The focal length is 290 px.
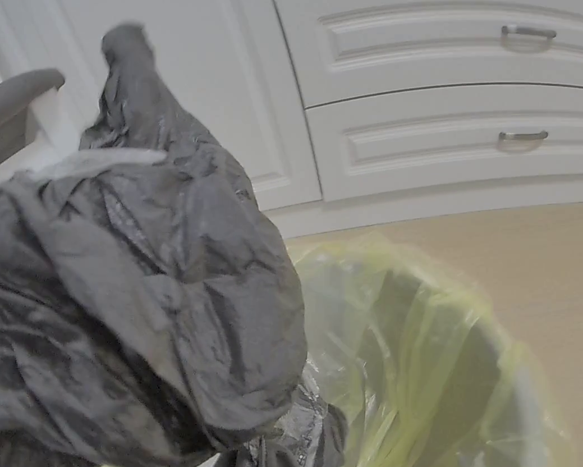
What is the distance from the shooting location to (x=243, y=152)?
1.767 ft

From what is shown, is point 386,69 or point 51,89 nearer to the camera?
point 51,89

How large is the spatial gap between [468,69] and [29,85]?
1.887 ft

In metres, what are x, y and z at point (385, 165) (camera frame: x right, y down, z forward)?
(0.175, -0.127, 0.541)

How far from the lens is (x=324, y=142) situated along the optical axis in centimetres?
52.2

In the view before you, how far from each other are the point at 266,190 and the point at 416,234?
0.310 metres

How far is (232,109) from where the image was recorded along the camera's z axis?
0.490 meters

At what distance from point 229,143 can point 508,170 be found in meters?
0.540

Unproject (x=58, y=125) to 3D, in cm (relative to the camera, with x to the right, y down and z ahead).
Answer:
(-19.6, -10.5, 20.3)

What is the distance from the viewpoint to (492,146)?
49.9 centimetres

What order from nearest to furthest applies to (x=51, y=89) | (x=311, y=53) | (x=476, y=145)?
1. (x=51, y=89)
2. (x=311, y=53)
3. (x=476, y=145)

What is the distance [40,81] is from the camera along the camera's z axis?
174mm

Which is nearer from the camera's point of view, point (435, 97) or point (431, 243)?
point (435, 97)

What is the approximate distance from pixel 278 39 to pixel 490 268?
50.5cm

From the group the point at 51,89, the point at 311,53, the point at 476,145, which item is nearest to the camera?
the point at 51,89

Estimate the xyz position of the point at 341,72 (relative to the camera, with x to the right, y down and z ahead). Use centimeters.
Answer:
(8.4, -25.9, 45.3)

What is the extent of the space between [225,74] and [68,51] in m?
0.301

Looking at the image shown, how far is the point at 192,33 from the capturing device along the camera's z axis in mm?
416

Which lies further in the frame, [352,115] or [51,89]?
[352,115]

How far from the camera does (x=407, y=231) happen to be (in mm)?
588

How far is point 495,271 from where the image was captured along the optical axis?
0.455 m

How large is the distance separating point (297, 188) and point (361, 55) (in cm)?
26.2

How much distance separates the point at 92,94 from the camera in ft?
1.500
